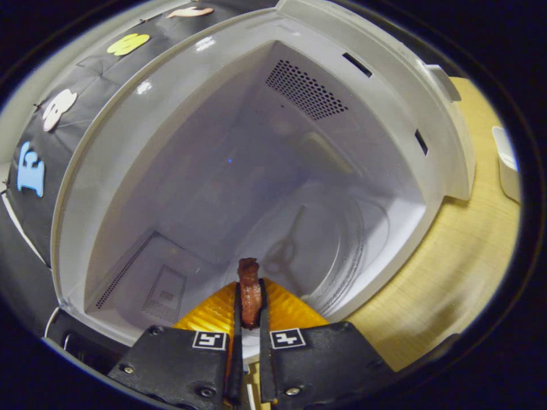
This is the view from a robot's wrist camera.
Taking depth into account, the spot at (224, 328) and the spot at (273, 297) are 45 millimetres apart.
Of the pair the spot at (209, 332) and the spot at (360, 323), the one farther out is the spot at (360, 323).
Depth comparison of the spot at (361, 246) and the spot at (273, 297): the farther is the spot at (361, 246).
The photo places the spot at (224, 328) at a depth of 67 millimetres.
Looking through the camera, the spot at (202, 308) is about 84 millimetres away.
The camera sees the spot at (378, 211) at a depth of 177 millimetres.
